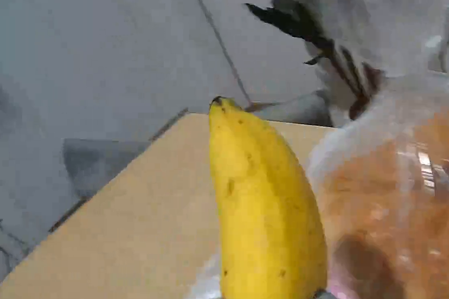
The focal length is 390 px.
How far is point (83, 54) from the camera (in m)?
2.15
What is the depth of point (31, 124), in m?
2.04
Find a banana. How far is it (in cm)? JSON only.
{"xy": [271, 229], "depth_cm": 11.3}
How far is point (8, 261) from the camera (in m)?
2.10
